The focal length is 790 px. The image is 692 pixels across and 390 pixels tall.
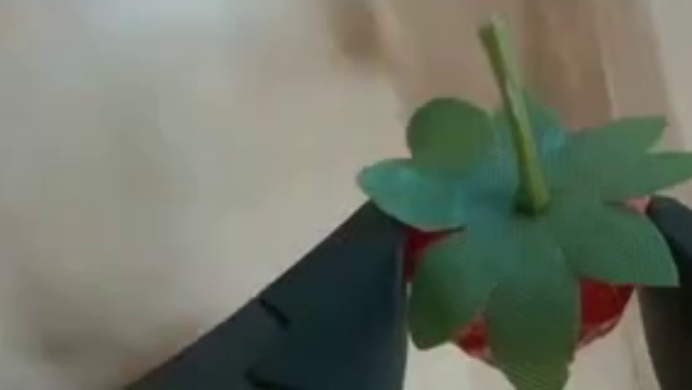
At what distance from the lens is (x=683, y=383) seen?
0.289 ft

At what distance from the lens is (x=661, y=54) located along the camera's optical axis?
16.2 cm

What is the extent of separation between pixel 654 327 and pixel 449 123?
1.43 inches

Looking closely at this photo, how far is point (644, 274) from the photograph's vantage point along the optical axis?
0.289ft

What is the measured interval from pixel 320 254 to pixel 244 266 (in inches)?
3.67

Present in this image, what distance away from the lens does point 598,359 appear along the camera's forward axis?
0.598 ft

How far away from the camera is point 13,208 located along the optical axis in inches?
6.94

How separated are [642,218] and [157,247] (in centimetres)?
11.3

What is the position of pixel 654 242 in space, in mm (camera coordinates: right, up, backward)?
(36, -6, -89)

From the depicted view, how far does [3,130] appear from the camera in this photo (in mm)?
172

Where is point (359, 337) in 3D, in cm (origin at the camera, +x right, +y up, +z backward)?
(0.1, -1.2, -7.2)

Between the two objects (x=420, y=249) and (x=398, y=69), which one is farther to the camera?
(x=398, y=69)

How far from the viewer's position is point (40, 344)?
0.185 meters

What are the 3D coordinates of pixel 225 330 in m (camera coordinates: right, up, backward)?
(-0.010, -0.011, -0.072)

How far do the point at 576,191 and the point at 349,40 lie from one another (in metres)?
0.080

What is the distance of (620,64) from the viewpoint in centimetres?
16.3

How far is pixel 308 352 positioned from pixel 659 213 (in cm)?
5.2

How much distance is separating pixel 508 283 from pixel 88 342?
0.395 feet

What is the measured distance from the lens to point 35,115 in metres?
0.171

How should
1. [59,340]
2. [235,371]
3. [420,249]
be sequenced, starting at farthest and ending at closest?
[59,340] > [420,249] > [235,371]

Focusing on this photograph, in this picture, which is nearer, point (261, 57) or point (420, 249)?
point (420, 249)

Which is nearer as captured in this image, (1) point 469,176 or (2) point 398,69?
(1) point 469,176

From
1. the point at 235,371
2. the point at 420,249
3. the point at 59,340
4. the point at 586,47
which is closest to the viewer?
the point at 235,371
